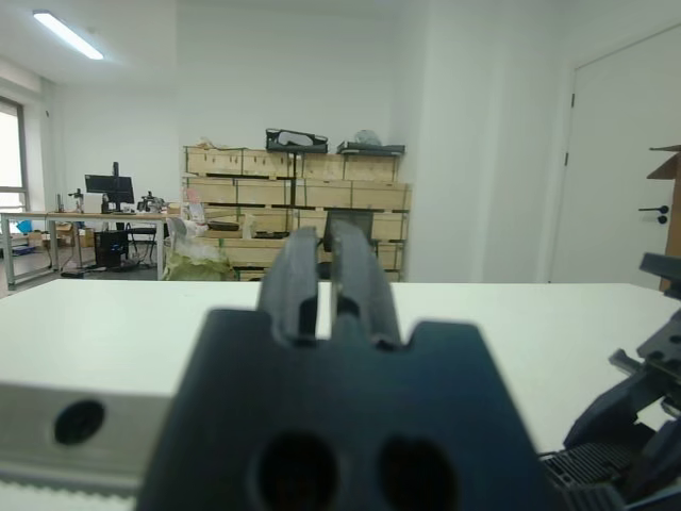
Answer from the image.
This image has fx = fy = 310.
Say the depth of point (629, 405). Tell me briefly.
About 0.19m from the camera.

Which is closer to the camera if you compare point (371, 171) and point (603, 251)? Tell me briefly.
Point (603, 251) is the nearer one.

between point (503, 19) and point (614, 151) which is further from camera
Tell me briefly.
It would be point (503, 19).

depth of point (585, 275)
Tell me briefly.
Somewhere near 2.15m.

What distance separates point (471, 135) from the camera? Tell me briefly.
The camera is 2.40m from point (471, 135).

